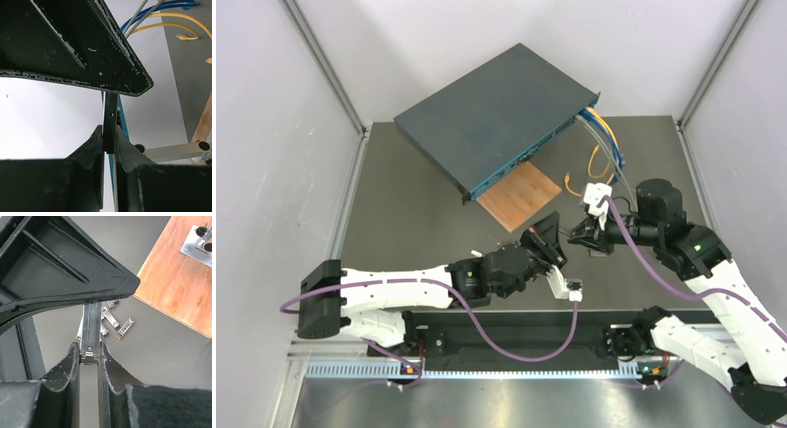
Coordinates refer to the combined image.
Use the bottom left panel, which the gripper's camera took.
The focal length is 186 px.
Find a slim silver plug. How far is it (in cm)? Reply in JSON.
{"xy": [91, 327], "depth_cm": 12.9}
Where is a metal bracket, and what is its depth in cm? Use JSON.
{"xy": [201, 242], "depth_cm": 45.7}
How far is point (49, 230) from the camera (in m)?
0.120
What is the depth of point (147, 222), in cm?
50.8
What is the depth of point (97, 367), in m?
0.399
